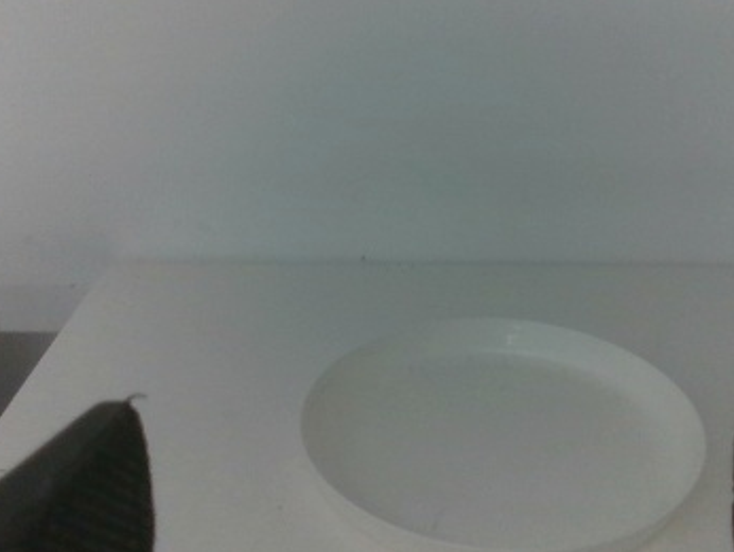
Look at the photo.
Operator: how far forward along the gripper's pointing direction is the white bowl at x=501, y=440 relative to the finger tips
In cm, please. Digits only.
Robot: 29.4
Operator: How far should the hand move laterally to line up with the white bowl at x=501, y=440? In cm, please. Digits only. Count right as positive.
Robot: 4.0
